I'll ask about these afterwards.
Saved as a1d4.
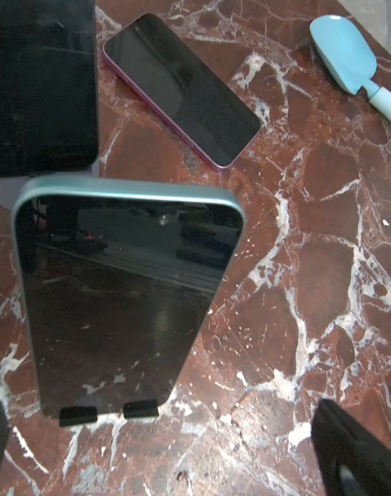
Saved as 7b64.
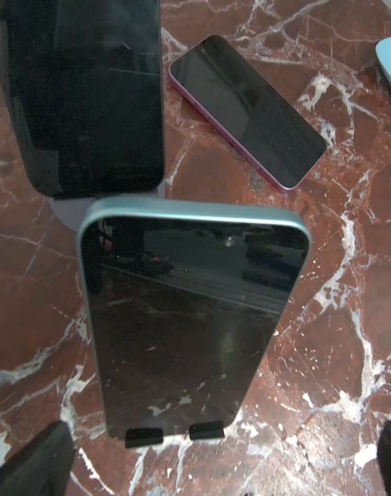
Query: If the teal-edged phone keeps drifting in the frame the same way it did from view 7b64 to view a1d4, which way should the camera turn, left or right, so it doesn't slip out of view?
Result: left
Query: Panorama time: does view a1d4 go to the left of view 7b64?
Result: no
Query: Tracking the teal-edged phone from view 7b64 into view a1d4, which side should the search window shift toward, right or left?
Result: left
